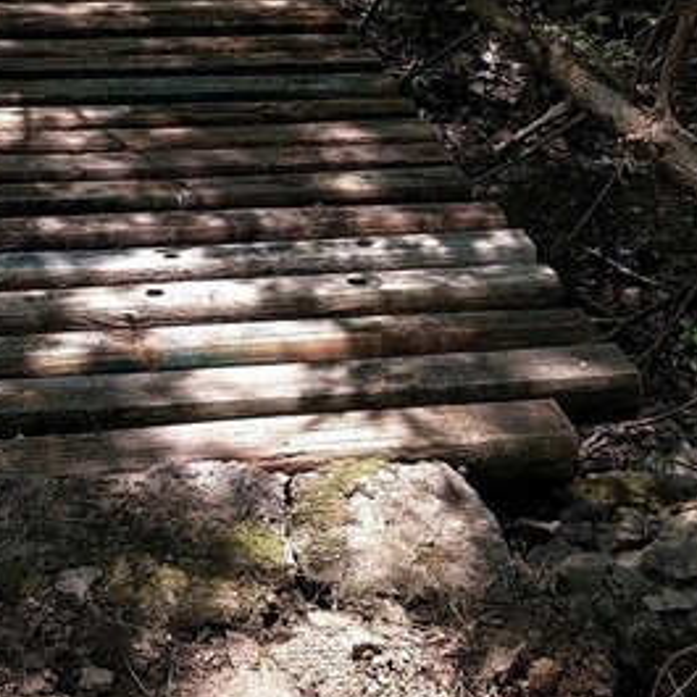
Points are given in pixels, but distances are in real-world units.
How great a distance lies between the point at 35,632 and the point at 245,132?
3.29m

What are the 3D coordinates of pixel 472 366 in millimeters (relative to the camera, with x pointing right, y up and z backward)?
(409, -56, -4490)

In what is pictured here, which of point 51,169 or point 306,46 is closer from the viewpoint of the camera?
point 51,169

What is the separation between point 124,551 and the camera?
11.1ft

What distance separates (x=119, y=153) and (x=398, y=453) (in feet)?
7.69

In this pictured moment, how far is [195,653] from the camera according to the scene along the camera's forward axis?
3.20 meters

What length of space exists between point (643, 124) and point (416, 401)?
6.01 ft

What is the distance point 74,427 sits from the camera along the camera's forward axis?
3.99 metres

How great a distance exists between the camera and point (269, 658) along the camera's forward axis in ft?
10.6

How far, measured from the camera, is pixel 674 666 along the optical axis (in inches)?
136

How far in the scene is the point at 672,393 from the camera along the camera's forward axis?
5.39 metres

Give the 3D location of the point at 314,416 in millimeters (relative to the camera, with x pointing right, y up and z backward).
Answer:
(-112, -211, -4114)

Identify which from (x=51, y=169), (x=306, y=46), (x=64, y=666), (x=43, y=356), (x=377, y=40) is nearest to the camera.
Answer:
(x=64, y=666)

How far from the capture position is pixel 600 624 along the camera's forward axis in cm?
352

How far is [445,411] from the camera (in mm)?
4229

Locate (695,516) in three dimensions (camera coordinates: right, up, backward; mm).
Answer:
(1000, -480, -4014)

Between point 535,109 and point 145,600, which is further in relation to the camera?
point 535,109

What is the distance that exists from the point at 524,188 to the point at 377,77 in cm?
108

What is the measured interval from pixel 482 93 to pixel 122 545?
5228 millimetres

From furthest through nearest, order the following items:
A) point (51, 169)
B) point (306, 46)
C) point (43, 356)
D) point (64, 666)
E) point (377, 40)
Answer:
point (377, 40)
point (306, 46)
point (51, 169)
point (43, 356)
point (64, 666)

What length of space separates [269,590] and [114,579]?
40 centimetres

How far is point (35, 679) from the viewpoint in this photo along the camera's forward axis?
3077mm

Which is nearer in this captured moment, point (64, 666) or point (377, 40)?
point (64, 666)
